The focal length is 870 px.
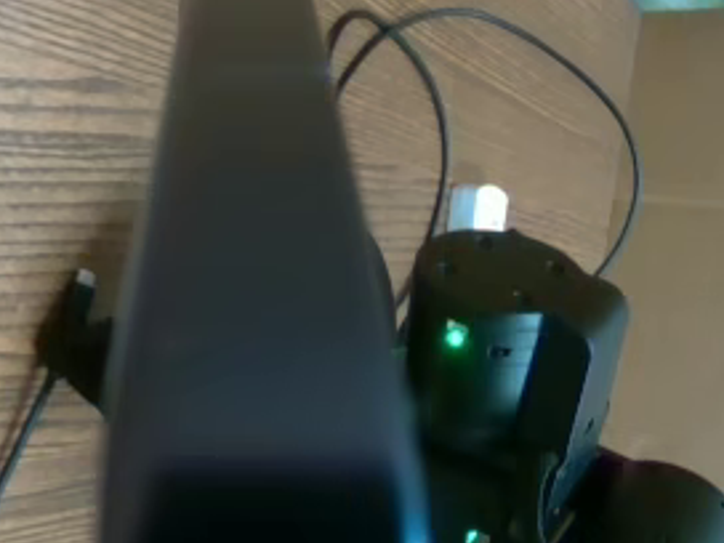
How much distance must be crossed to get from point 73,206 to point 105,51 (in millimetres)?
72

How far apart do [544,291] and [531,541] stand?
8.4 cm

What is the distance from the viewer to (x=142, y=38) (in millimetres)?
406

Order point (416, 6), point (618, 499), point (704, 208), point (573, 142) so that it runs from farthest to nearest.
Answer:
point (704, 208), point (573, 142), point (416, 6), point (618, 499)

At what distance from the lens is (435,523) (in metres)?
0.319

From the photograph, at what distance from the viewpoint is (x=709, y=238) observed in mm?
990

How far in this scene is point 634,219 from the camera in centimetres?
102.9

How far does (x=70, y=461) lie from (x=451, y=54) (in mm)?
421

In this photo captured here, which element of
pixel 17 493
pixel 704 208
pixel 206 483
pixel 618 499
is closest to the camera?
pixel 206 483

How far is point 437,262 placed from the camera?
0.303 metres

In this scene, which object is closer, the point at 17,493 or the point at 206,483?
the point at 206,483

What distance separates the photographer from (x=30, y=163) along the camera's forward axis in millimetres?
360

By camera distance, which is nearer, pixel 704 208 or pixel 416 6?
pixel 416 6

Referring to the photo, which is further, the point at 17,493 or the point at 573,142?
the point at 573,142

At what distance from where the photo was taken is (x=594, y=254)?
1.005m

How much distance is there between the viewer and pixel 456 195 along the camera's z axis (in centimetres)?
69.3

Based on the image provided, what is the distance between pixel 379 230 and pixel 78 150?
0.269 metres

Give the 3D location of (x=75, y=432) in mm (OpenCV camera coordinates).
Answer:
(-136, 77, 397)

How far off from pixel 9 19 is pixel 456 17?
0.396 metres

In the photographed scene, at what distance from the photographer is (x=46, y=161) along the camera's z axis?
14.44 inches

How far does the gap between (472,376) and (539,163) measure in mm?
575

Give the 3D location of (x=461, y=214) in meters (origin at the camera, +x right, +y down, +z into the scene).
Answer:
(0.075, -0.044, 0.687)

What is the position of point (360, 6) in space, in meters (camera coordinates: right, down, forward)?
(-0.002, -0.167, 0.558)
